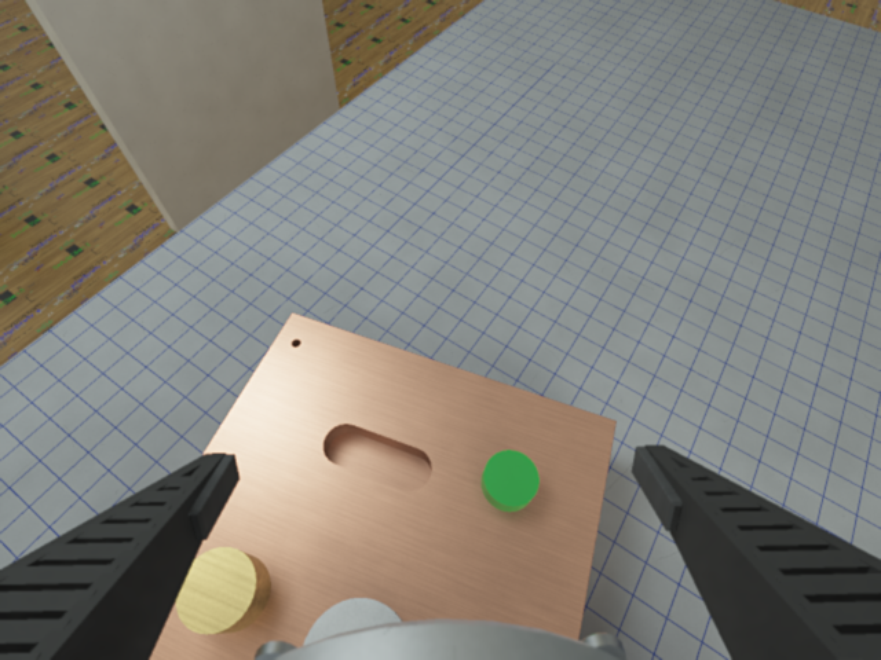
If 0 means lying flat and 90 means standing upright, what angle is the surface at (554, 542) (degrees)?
0 degrees.
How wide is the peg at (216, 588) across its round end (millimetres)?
29 mm.
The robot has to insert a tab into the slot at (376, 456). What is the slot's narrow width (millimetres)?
21 mm.
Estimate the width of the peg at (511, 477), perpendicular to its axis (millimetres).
25 mm.
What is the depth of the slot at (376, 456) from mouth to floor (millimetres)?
13 mm.
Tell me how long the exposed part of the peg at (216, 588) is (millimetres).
21 mm.
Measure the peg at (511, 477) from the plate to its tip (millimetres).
12 mm.
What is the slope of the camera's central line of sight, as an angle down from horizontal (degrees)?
59 degrees.
